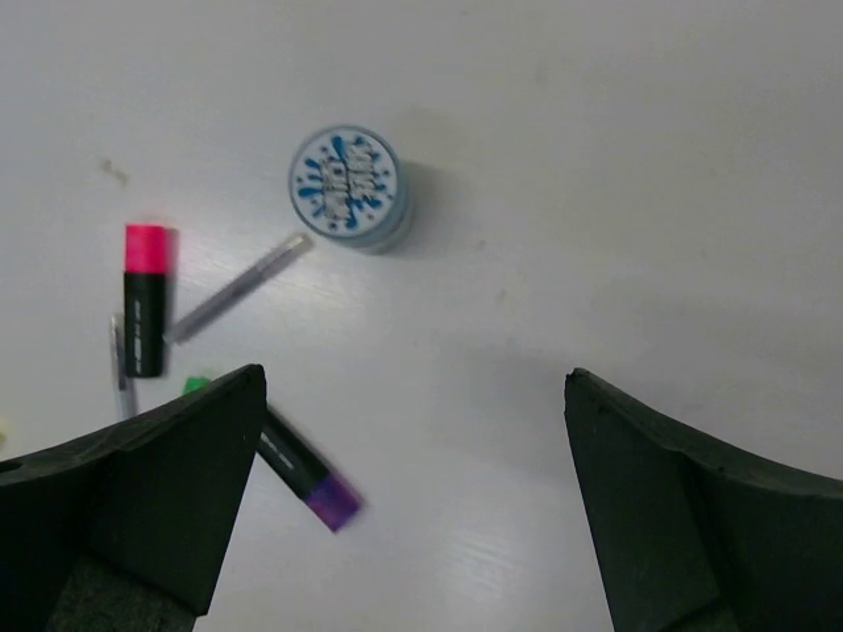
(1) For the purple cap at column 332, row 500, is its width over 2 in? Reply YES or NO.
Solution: NO
